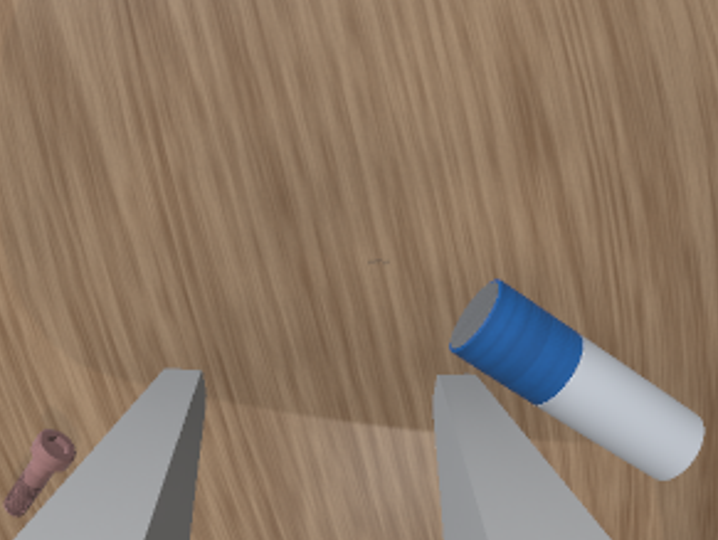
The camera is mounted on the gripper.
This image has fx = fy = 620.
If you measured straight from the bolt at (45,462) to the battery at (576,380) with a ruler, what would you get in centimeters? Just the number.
10.3

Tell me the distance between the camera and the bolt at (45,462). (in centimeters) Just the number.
11.6

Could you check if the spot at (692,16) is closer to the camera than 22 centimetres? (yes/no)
Yes

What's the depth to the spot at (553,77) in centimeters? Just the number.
9.7

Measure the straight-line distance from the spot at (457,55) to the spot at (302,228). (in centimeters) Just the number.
3.9

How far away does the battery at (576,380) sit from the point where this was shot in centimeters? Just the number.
9.6

